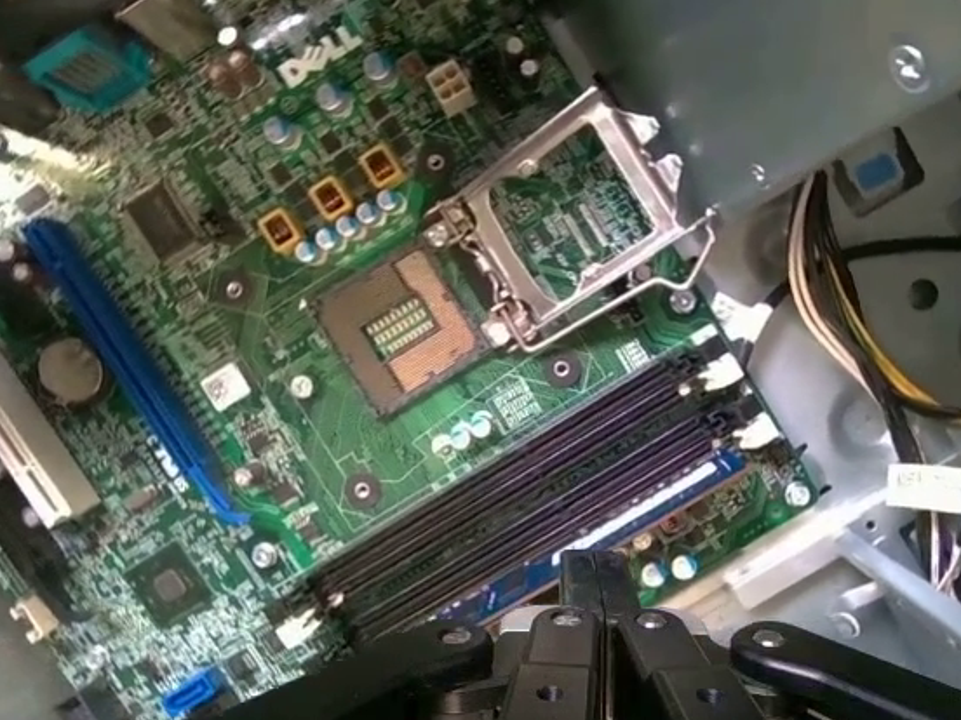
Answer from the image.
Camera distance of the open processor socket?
21.5cm

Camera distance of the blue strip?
19.4cm

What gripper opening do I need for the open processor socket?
3.9cm

